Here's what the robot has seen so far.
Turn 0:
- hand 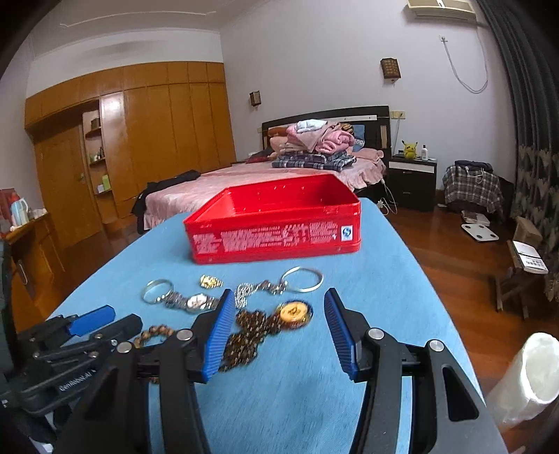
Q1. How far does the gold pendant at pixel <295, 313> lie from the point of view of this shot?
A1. roughly 0.19 m

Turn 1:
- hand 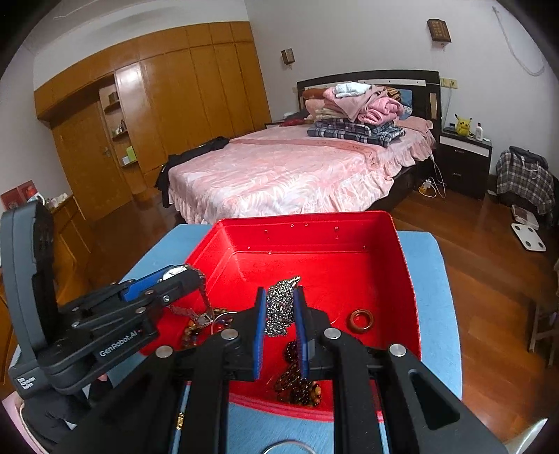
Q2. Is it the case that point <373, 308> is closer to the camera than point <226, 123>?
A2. yes

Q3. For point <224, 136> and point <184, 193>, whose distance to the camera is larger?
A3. point <224, 136>

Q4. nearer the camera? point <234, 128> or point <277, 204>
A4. point <277, 204>

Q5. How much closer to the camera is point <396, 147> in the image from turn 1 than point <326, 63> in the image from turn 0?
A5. 0.90 m

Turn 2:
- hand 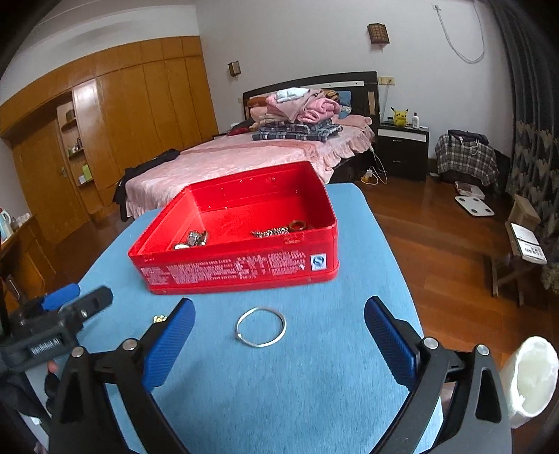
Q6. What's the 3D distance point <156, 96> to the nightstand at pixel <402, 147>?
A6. roughly 3.37 m

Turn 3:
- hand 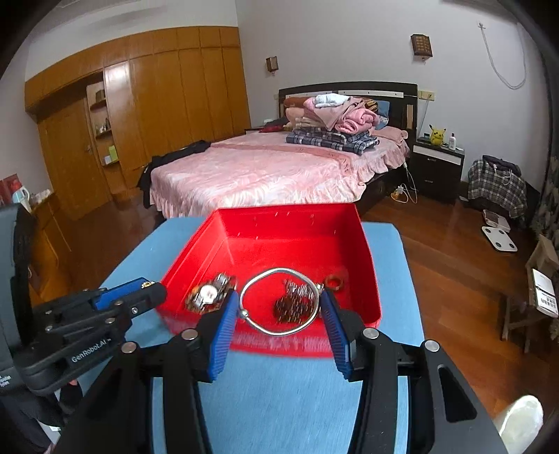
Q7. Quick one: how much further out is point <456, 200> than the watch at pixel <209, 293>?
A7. roughly 1.23 m

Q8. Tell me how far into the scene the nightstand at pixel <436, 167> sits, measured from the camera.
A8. roughly 1.38 m

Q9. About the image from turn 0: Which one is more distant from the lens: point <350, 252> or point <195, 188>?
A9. point <195, 188>

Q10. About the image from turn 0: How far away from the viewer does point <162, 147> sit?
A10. roughly 2.76 m

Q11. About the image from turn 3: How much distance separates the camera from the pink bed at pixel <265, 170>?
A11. roughly 0.94 m

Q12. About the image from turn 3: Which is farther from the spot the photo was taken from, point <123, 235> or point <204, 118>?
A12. point <204, 118>

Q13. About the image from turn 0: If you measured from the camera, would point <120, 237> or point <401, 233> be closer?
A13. point <401, 233>

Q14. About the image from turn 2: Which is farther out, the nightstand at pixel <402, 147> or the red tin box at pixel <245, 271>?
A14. the nightstand

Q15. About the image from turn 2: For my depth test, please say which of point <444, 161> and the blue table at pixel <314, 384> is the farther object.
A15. point <444, 161>

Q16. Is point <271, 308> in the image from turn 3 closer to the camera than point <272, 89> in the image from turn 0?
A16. yes

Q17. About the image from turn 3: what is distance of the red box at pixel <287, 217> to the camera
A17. roughly 0.37 m

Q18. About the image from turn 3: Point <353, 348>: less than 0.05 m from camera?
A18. no

